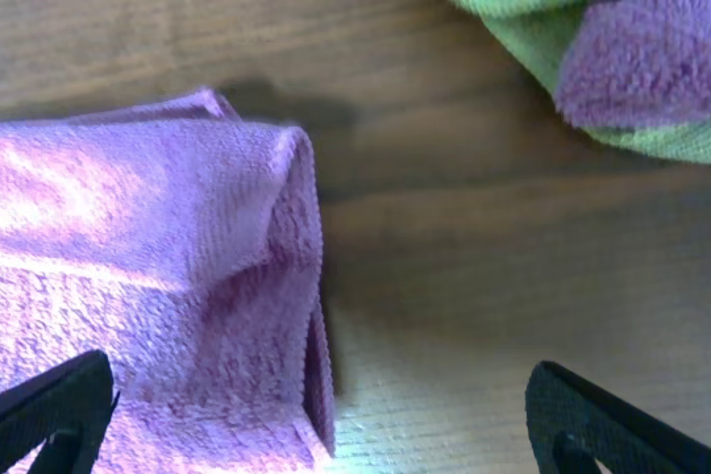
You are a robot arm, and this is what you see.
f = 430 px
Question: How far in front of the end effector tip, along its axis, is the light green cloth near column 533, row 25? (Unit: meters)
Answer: about 0.078 metres

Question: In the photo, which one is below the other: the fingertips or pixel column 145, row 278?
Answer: the fingertips

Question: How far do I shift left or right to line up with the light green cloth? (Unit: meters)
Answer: 0.068 metres right

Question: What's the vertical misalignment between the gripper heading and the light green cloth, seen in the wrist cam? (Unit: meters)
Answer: 0.076 metres up

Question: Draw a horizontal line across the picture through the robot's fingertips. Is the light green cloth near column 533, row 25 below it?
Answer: no

